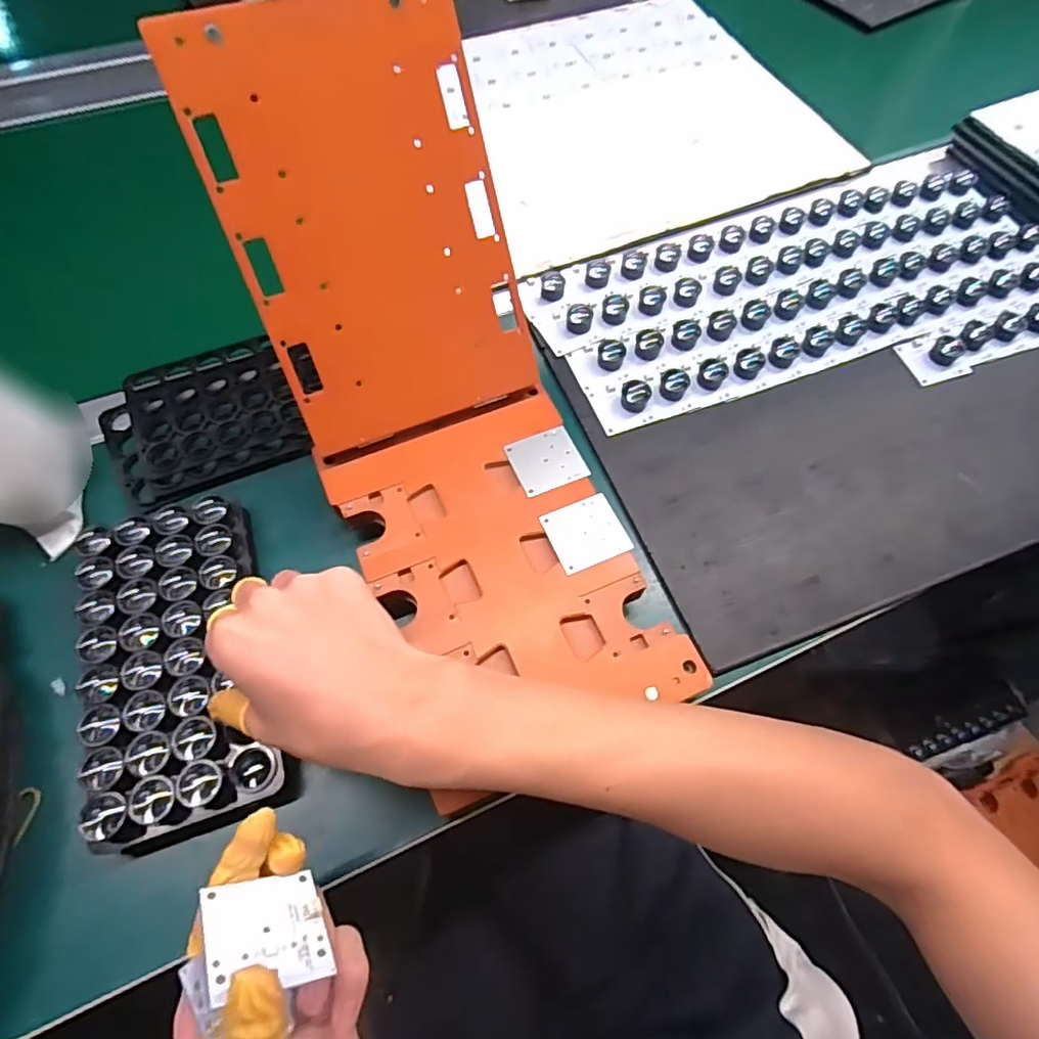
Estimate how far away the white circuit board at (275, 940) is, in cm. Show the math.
Opposite edges: (202, 950), (326, 925)
True span ~ 4.9 cm
Span in the image = sqrt((326 - 202)**2 + (950 - 925)**2) = 126 px
Focal length ~ 600 px
Depth = focal length * true span / span in the image = 600 * 4.9 / 126 = 23.3 cm
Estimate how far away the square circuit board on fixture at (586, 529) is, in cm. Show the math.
Opposite edges: (551, 547), (619, 520)
True span ~ 4.7 cm
Span in the image = sqrt((619 - 551)**2 + (547 - 520)**2) = 73 px
Depth = focal length * true span / span in the image = 600 * 4.7 / 73 = 38.6 cm
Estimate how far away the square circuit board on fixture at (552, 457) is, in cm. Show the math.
Opposite edges: (513, 473), (577, 449)
True span ~ 4.7 cm
Span in the image = sqrt((577 - 513)**2 + (473 - 449)**2) = 68 px
Depth = focal length * true span / span in the image = 600 * 4.7 / 68 = 41.5 cm
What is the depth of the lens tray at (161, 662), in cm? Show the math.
Opposite edges: (134, 516), (193, 836)
True span ~ 19.5 cm
Span in the image = sqrt((193 - 134)**2 + (836 - 516)**2) = 325 px
Depth = focal length * true span / span in the image = 600 * 19.5 / 325 = 36.0 cm
